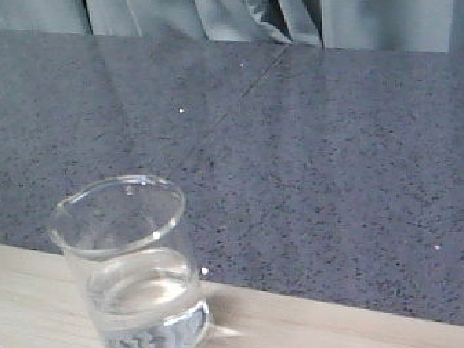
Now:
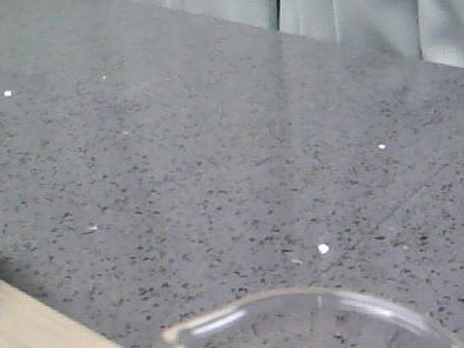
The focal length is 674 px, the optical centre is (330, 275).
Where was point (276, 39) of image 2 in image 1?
[92, 41]
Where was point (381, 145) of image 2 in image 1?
[181, 110]
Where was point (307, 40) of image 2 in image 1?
[116, 39]
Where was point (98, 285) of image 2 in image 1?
[8, 231]
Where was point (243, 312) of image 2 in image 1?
[88, 191]
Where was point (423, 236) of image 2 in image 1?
[211, 163]
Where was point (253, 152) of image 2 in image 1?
[91, 132]
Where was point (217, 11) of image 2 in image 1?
[38, 25]
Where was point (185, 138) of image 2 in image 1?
[40, 131]
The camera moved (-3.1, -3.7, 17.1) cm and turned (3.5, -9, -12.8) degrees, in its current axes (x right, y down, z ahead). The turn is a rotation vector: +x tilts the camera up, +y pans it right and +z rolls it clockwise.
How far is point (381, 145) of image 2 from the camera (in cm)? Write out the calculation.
Same point in image 1: (181, 110)
Lens distortion: small
Without the rotation = (181, 110) rotated by (-3.5, 9, 12.8) degrees = (324, 139)
Shift in x = 324 - 381 = -57 px
Pixels from centre = 324 - 330 = -6 px
Depth = (focal length · move right - pixels from centre · move ahead) / shift = (674 · (-3.1) - (-6) · 17.1) / (-57) = (-2089.4 - (-102.6)) / (-57) = -1986.8 / (-57) = 34.9 cm
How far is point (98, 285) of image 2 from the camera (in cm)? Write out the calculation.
Same point in image 1: (8, 231)
Lens distortion: small
Without the rotation = (8, 231) rotated by (-3.5, 9, 12.8) degrees = (142, 219)
Shift in y = 219 - 285 = -66 px
Pixels from centre = 219 - 275 = -56 px
Depth = (focal length · move down - pixels from centre · move ahead) / shift = (674 · (-3.7) - (-56) · 17.1) / (-66) = (-2493.8 - (-957.6)) / (-66) = -1536.2 / (-66) = 23.3 cm
